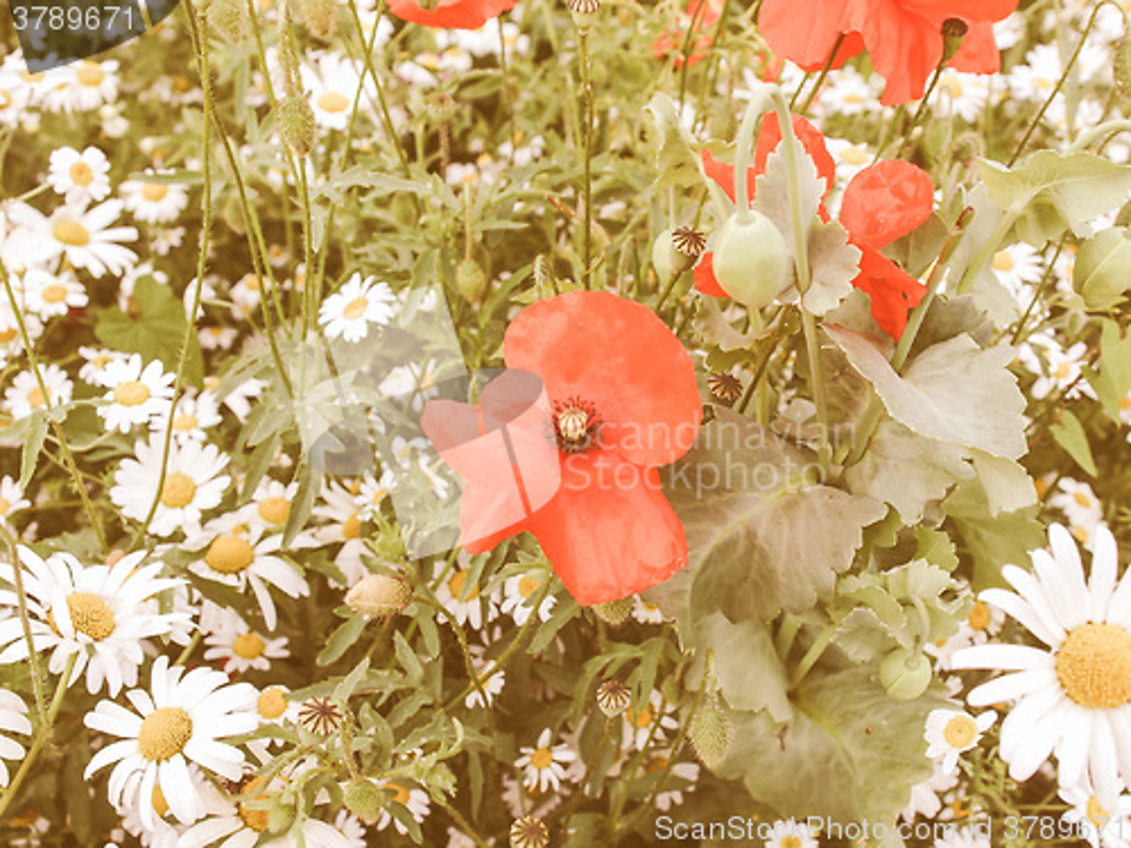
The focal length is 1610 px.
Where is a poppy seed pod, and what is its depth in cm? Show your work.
Location: (752, 258)
Edge pixels: (743, 213), (758, 308)
Size in pixels = √((758 − 743)² + (308 − 213)²) = 96 px
Actual size ≈ 2.1 cm
Distance = focal length × actual size ÷ size in pixels = 1610 × 2.1 ÷ 96 = 35.2 cm
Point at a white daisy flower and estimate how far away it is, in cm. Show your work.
Location: (173, 738)
Edge pixels: (109, 785), (247, 684)
Size in pixels = √((247 − 109)² + (785 − 684)²) = 171 px
Actual size ≈ 4.8 cm
Distance = focal length × actual size ÷ size in pixels = 1610 × 4.8 ÷ 171 = 45.2 cm
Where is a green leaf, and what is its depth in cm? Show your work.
Location: (835, 749)
Edge pixels: (718, 772), (946, 702)
Size in pixels = √((946 − 718)² + (772 − 702)²) = 239 px
Actual size ≈ 6.9 cm
Distance = focal length × actual size ÷ size in pixels = 1610 × 6.9 ÷ 239 = 46.5 cm
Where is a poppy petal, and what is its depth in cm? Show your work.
Location: (614, 369)
Edge pixels: (530, 306), (695, 435)
Size in pixels = √((695 − 530)² + (435 − 306)²) = 209 px
Actual size ≈ 5.3 cm
Distance = focal length × actual size ÷ size in pixels = 1610 × 5.3 ÷ 209 = 40.8 cm
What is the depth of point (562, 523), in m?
0.395
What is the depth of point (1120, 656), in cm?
43.3
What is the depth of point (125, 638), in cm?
46.4
